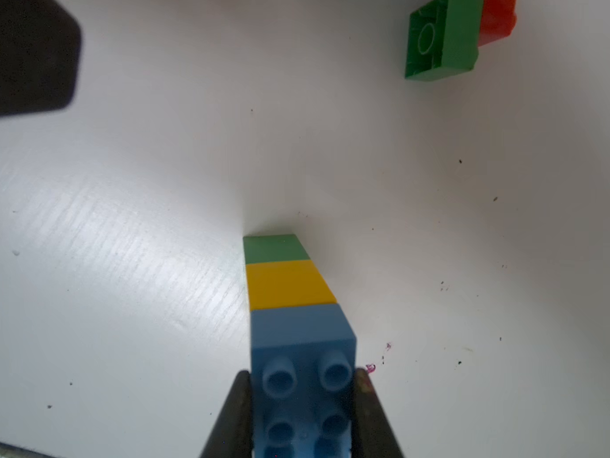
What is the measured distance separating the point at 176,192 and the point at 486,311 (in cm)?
24.6

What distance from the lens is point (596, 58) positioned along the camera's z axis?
21.9cm

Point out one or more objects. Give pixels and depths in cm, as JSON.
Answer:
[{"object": "studded blue brick", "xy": [303, 403], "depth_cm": 8.9}]

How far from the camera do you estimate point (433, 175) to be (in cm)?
20.1

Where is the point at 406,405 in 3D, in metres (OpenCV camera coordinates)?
(0.082, 0.132, 0.245)

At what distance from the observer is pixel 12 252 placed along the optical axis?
0.463 ft

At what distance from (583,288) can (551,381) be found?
9.0cm

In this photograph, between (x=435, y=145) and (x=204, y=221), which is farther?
(x=435, y=145)

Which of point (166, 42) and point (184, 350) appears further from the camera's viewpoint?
point (184, 350)

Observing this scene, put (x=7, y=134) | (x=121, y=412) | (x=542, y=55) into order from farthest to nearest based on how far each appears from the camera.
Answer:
(x=542, y=55)
(x=121, y=412)
(x=7, y=134)

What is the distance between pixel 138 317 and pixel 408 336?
18.5cm

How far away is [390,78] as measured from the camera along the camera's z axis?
0.578 feet

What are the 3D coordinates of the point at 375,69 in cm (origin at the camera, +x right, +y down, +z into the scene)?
(4.0, -8.6, 17.2)

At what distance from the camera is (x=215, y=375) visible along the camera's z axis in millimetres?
189

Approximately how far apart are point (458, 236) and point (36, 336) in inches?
10.45

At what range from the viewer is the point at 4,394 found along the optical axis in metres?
0.156

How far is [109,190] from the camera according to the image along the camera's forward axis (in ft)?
0.482

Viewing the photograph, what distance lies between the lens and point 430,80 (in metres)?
0.180
